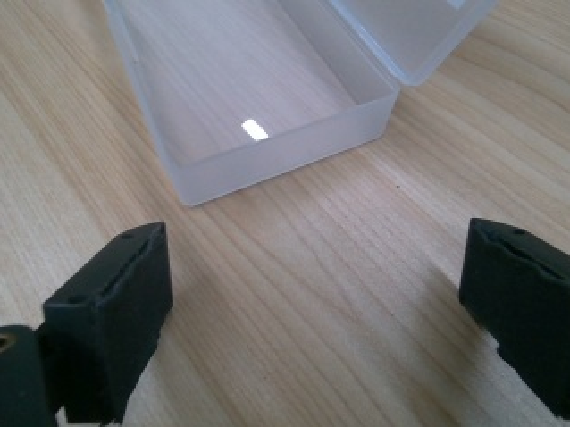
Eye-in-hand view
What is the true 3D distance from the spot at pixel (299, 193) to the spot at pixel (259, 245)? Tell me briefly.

I get 0.8 in.

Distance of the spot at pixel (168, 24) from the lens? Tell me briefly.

Approximately 6.2 in.

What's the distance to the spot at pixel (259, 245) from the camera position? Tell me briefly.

4.3 in from the camera.

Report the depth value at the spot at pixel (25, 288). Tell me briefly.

The spot at pixel (25, 288) sits about 4.0 in away.

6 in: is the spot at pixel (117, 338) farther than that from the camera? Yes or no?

no

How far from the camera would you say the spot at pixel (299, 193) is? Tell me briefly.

That's 4.6 in.

